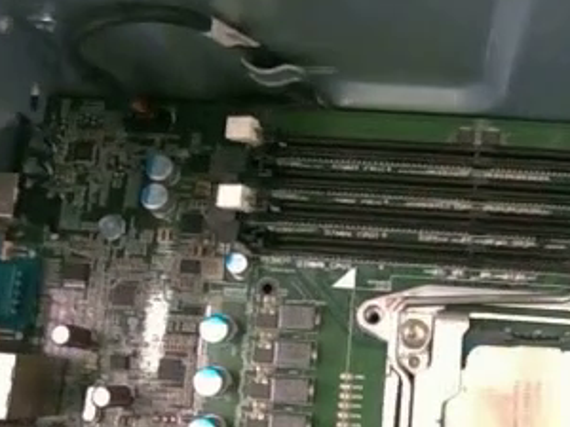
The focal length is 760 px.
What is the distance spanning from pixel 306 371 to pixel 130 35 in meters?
0.104

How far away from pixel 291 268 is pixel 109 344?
5.9 centimetres

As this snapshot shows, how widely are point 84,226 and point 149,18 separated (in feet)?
0.264

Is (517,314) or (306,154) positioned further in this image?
(306,154)

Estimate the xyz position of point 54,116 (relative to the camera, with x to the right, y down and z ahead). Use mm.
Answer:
(-72, -31, 255)

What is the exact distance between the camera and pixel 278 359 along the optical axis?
0.218 m

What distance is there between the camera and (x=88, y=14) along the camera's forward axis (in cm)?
19.4

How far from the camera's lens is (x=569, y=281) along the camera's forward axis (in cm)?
21.1

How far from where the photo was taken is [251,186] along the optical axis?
224 millimetres

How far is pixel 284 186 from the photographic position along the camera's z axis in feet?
0.762

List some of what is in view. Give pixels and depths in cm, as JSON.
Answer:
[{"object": "cpu", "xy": [531, 418], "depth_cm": 19.9}]

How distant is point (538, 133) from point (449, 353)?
7.3 cm

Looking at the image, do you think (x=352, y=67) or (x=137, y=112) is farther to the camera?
(x=137, y=112)

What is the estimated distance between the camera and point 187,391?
0.744 feet

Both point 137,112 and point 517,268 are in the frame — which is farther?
point 137,112

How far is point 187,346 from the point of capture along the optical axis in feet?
0.755

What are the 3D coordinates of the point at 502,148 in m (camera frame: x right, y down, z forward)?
(0.066, -0.020, 0.224)

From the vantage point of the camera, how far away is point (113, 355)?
232mm
